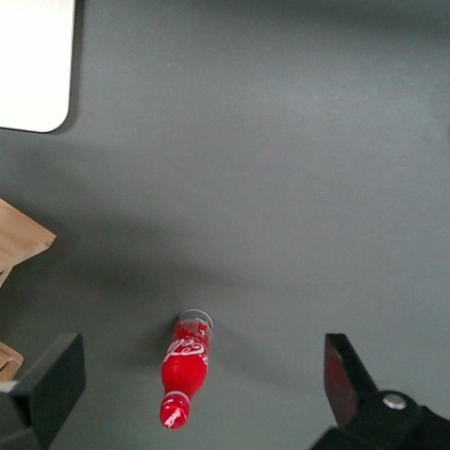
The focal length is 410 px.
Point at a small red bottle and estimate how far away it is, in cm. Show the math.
Position in the image: (185, 360)
Endpoints: (161, 366), (207, 372)
Size in the image = √((207 - 161)² + (372 - 366)²) = 46 px
Real size ≈ 5.3 cm
Distance from the camera = focal length × real size / size in the image = 410 × 5.3 / 46 = 47.2 cm
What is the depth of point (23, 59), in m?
0.524
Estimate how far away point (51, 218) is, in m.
0.562
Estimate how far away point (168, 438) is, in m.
0.620
